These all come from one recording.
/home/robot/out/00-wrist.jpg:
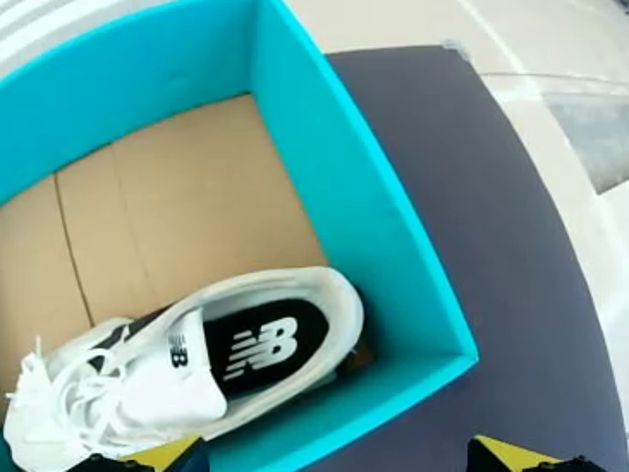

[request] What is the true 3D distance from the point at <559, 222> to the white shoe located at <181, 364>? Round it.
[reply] 45 centimeters
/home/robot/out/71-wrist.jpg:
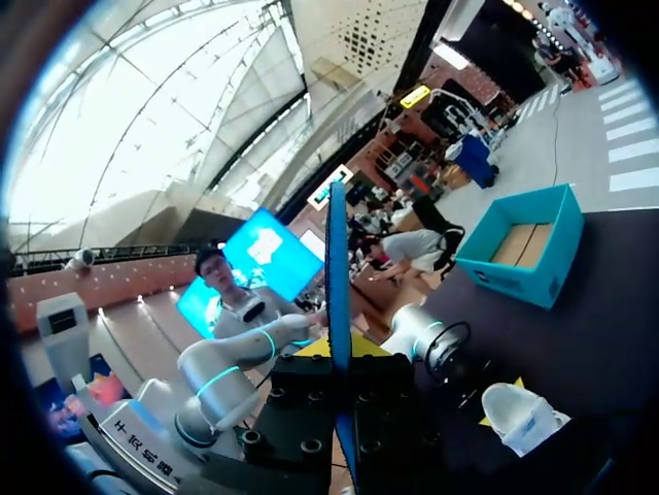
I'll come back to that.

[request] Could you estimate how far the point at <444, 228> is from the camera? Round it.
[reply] Maybe 194 centimeters.
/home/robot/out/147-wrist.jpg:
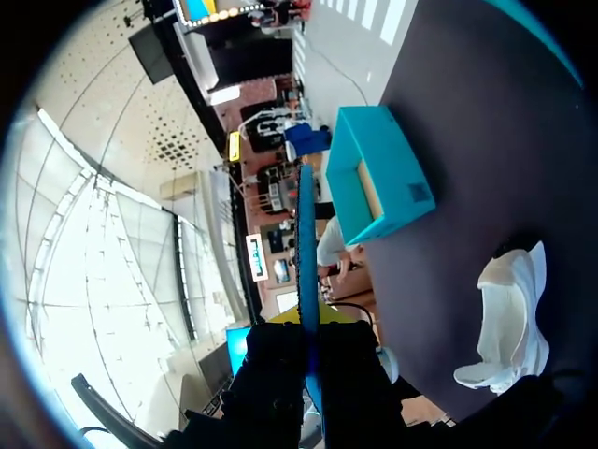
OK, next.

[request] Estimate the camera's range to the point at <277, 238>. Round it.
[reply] 692 centimeters, roughly.
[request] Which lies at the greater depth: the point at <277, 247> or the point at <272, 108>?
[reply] The point at <277, 247> sits farther back.
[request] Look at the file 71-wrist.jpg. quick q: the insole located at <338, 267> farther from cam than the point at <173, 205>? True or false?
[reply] False.
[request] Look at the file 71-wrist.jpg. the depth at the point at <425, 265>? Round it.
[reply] The depth is 194 centimeters.
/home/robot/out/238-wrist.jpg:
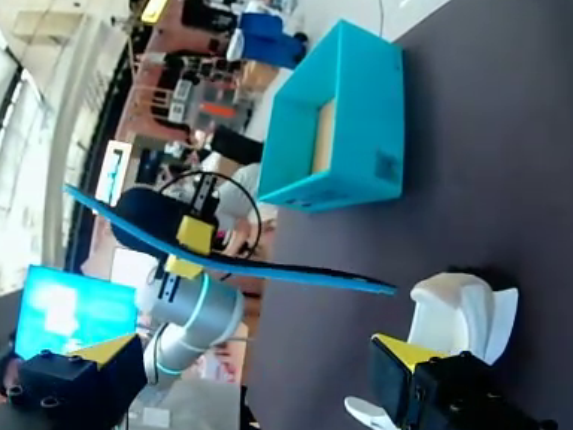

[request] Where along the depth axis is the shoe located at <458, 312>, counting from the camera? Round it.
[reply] 24 centimeters or so.
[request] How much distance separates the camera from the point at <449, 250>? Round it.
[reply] The depth is 37 centimeters.
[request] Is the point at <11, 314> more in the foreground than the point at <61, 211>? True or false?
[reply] True.
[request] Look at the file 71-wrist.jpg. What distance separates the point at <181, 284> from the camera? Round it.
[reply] 300 centimeters.
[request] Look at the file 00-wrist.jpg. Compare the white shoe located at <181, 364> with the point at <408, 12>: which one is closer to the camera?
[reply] That would be the white shoe located at <181, 364>.
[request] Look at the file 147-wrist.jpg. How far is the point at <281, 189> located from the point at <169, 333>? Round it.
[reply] They're about 523 centimeters apart.
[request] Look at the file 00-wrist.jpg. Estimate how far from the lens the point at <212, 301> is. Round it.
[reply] It's 19 centimeters away.
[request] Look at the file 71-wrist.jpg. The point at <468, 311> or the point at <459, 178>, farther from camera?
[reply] The point at <459, 178> is further.
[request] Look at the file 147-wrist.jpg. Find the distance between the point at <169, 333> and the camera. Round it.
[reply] I'd estimate 369 centimeters.
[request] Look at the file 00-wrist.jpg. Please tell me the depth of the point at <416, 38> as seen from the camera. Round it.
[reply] Around 155 centimeters.
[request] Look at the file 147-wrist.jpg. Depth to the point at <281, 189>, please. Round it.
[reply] Roughly 554 centimeters.
